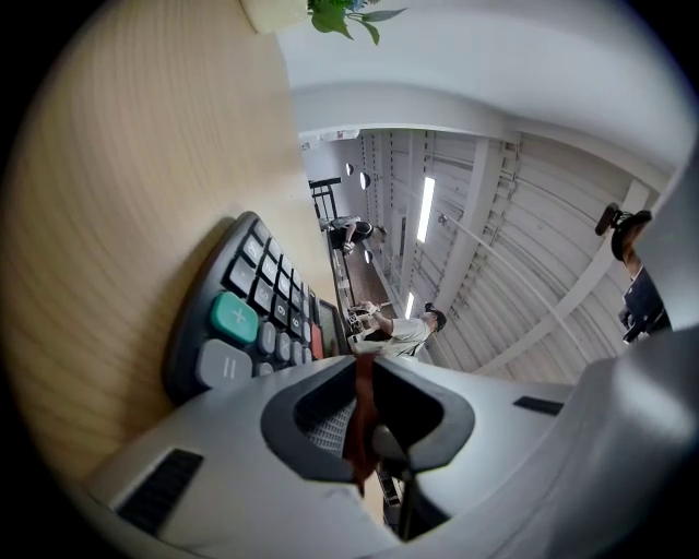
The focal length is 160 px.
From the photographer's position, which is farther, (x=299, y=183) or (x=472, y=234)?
(x=472, y=234)

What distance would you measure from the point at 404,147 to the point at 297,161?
13.881 ft

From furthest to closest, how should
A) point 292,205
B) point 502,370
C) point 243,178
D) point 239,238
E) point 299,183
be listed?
point 502,370 > point 299,183 > point 292,205 > point 243,178 > point 239,238

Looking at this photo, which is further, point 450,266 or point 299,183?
point 450,266

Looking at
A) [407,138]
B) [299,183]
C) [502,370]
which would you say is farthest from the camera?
[407,138]

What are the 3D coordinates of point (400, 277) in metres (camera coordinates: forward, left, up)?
(4.801, -1.149, -0.125)

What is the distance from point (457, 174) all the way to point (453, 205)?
0.58 metres

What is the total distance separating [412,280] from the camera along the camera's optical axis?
4.76m

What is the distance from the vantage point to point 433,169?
2921mm

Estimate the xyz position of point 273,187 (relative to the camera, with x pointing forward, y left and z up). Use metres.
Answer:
(0.189, 0.118, 0.116)

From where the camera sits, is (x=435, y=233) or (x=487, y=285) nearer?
(x=487, y=285)

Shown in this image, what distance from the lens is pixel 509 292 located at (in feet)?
6.28

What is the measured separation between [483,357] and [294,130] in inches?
155.57

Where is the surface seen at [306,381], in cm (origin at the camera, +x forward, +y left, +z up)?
(7.1, 2.8, -5.5)

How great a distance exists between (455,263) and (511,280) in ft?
3.30

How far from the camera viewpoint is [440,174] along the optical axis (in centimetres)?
275.9

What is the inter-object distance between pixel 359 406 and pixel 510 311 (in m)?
2.91

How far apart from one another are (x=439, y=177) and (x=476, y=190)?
1.35 metres

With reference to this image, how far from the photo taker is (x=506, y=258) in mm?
1894

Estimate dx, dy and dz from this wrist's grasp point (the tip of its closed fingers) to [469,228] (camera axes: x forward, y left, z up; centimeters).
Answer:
(202.9, -158.6, 72.3)

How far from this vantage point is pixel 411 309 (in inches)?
178.76

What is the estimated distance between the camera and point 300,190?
41.8 centimetres

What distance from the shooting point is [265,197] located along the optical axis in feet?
0.53

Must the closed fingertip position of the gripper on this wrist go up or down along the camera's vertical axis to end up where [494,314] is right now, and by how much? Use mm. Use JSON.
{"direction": "down", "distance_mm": 640}

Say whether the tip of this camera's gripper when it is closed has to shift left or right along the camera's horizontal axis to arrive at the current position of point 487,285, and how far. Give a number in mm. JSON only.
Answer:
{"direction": "right", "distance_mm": 2101}

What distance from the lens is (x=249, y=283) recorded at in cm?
7.6

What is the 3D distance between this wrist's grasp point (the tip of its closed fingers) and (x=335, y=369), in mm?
33
